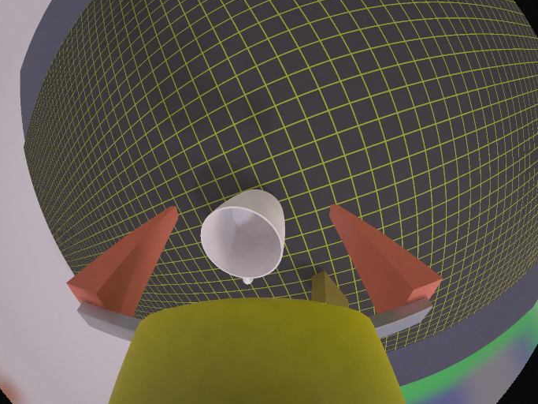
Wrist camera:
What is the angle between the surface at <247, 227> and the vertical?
90°.

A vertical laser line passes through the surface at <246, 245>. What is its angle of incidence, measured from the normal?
81°.

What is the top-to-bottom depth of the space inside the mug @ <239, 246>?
8.1 centimeters.

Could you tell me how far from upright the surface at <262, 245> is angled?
9°.

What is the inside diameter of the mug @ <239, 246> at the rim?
9.1 centimeters.

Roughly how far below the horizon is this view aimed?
66°.

